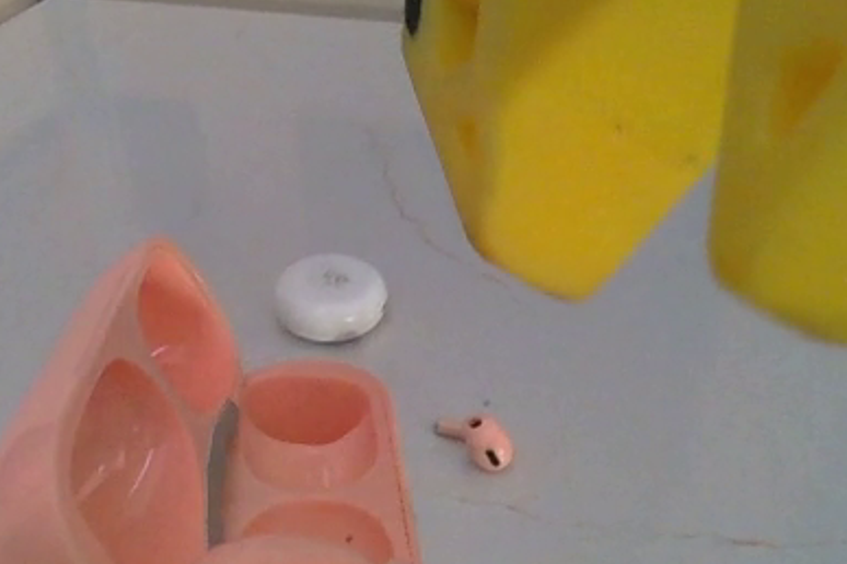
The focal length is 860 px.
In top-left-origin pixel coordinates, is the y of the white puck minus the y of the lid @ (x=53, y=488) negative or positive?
Negative
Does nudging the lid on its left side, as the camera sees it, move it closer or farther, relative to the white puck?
Closer
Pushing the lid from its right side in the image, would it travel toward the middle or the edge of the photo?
The edge
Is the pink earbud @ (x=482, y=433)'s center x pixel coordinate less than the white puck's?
No
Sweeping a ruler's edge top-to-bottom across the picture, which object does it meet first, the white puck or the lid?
The white puck
